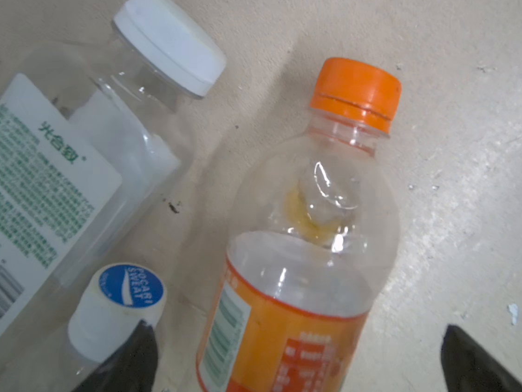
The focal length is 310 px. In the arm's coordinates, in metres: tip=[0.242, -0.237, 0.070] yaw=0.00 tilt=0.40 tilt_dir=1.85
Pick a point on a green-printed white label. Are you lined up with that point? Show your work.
Green-printed white label: pixel (29, 190)
Going straight down, the gripper lands at: (296, 341)
Offset right in the picture: about -0.101 m
Offset up in the picture: about 0.039 m
Picture right, in the arm's axes = (cos(yaw), sin(yaw)) = (cos(0.00), sin(0.00)) = (1.000, 0.000)
Picture up, in the arm's axes = (-sin(yaw), cos(yaw)) = (0.000, 1.000)
Move = offset right * picture right + offset up * picture up = -0.101 * (1.000, 0.000) + 0.039 * (0.000, 1.000) = (-0.101, 0.039) m
Target = tip + move = (0.242, -0.237) + (-0.101, 0.039) = (0.141, -0.198) m
Distance to move = sqrt((-0.101)^2 + 0.039^2) = 0.108 m
Lined up (within 0.02 m)? 0.108 >= 0.02, so no
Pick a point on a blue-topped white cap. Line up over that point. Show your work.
Blue-topped white cap: pixel (121, 302)
Going straight down, the gripper lands at: (296, 341)
Offset right in the picture: about -0.067 m
Offset up in the picture: about 0.001 m
Picture right, in the arm's axes = (cos(yaw), sin(yaw)) = (cos(0.00), sin(0.00)) = (1.000, 0.000)
Picture up, in the arm's axes = (-sin(yaw), cos(yaw)) = (0.000, 1.000)
Move = offset right * picture right + offset up * picture up = -0.067 * (1.000, 0.000) + 0.001 * (0.000, 1.000) = (-0.067, 0.001) m
Target = tip + move = (0.242, -0.237) + (-0.067, 0.001) = (0.175, -0.236) m
Distance to move = sqrt((-0.067)^2 + 0.001^2) = 0.067 m
Already lined up (within 0.02 m)? 0.067 >= 0.02, so no
